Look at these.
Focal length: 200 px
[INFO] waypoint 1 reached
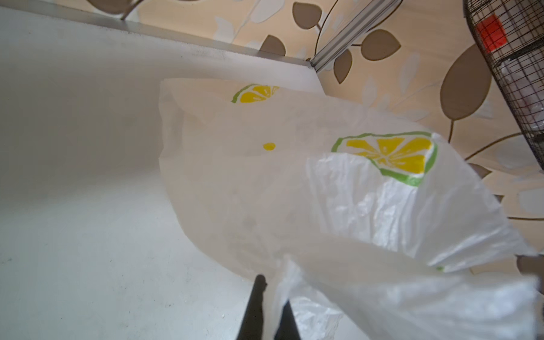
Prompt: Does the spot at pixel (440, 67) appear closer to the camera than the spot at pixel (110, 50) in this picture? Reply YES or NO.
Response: NO

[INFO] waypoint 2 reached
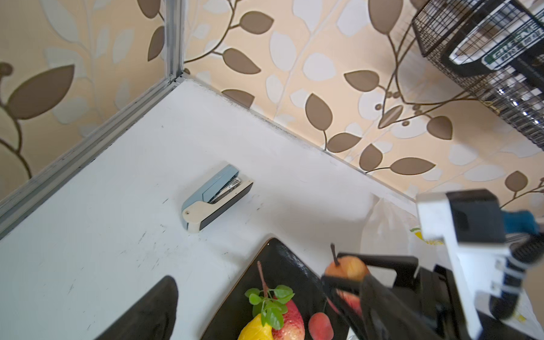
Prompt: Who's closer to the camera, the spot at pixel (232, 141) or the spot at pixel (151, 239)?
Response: The spot at pixel (151, 239).

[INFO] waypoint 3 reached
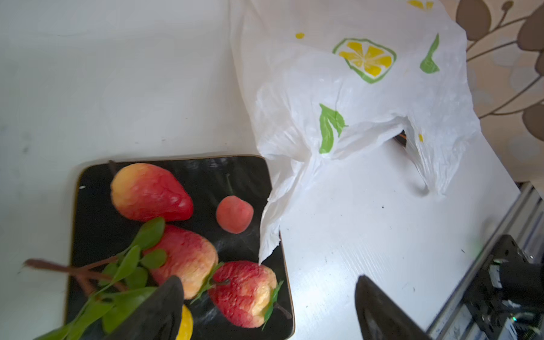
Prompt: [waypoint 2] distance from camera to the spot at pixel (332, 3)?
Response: Somewhere near 42.4 cm.

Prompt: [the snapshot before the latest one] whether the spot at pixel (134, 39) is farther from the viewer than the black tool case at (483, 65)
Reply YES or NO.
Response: YES

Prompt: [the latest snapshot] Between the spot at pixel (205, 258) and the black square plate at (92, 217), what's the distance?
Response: They're about 11.9 cm apart.

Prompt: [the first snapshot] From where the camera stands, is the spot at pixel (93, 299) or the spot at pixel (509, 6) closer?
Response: The closer one is the spot at pixel (93, 299).

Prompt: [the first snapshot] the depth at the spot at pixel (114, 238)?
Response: Somewhere near 20.2 cm.

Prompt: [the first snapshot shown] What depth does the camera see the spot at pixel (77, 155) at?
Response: 20.4 cm from the camera.

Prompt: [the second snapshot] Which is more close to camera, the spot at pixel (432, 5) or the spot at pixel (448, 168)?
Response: The spot at pixel (432, 5) is nearer the lens.

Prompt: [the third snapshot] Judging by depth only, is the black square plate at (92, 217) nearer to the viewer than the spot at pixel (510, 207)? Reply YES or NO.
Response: YES

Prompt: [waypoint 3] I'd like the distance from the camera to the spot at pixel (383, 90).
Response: The camera is 22.1 cm from the spot at pixel (383, 90).

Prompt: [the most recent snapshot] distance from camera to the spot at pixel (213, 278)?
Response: Estimated at 20.6 cm.

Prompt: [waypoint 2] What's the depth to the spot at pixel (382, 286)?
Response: Estimated at 8.3 cm.

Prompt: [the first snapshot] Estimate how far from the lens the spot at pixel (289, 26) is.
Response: Around 46.0 cm.

